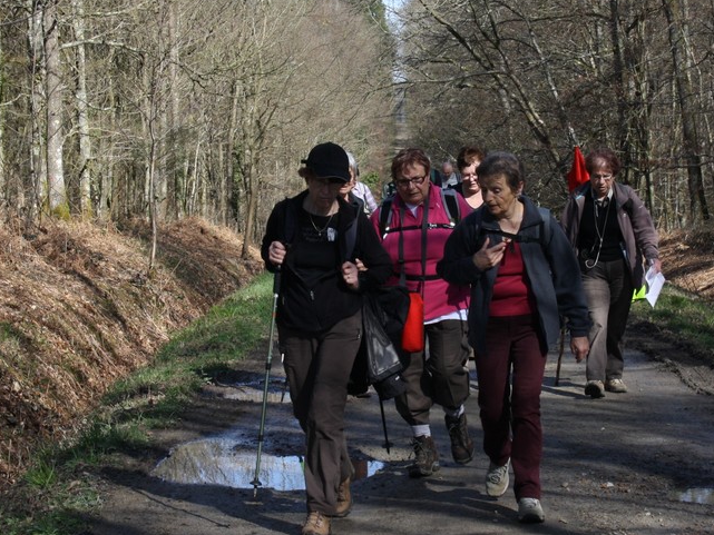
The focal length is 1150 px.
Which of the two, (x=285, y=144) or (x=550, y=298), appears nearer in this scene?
(x=550, y=298)

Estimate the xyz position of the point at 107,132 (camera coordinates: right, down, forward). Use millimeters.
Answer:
(-5437, -2940, 25028)

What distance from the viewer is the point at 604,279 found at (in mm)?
10691

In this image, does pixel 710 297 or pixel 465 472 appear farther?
pixel 710 297

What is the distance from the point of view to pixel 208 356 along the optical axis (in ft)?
44.6

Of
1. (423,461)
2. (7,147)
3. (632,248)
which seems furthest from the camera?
(7,147)

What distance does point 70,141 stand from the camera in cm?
2823

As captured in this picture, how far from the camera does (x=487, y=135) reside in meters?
34.1

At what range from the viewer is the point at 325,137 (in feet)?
150

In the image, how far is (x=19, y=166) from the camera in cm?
2149

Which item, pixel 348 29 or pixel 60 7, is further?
pixel 348 29

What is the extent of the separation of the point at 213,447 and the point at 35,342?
401 cm

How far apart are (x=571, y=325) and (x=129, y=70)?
85.5ft

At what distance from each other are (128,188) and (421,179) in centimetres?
2938

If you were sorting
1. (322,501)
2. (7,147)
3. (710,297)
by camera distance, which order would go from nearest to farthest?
(322,501)
(710,297)
(7,147)

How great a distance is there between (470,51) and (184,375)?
17627mm

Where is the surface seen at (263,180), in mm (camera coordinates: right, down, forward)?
(-3413, -3174, 41851)

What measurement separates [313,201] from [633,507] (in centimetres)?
262

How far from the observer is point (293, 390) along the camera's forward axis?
6719mm

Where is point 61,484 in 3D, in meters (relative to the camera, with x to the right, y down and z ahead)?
(-1.90, 1.40, 7.46)

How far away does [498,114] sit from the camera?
3351 cm

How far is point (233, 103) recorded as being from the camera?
36.3m

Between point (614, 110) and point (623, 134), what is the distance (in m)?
0.64
